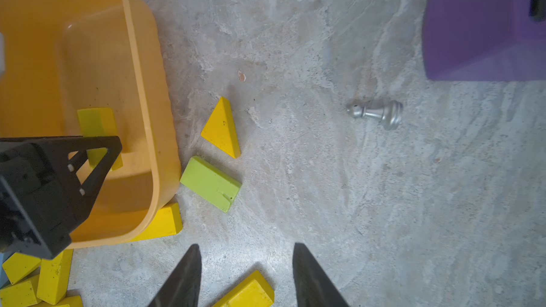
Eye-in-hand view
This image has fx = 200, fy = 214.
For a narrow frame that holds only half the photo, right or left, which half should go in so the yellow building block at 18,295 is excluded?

Right.

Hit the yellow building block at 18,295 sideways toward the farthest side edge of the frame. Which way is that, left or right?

Right.

